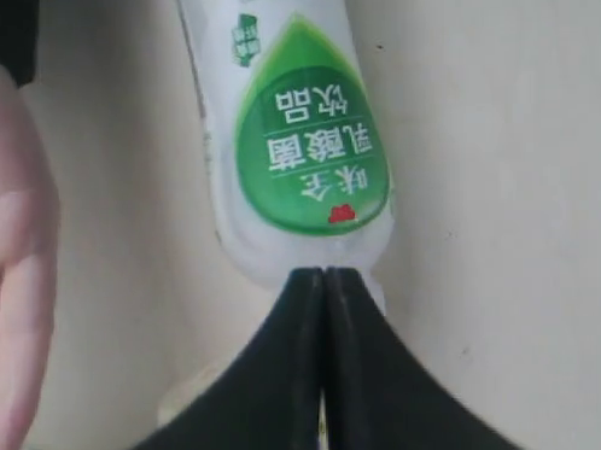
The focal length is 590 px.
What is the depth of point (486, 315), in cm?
22.7
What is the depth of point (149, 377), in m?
0.26
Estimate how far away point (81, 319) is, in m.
0.27
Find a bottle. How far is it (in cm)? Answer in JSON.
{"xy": [297, 163], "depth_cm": 17.8}
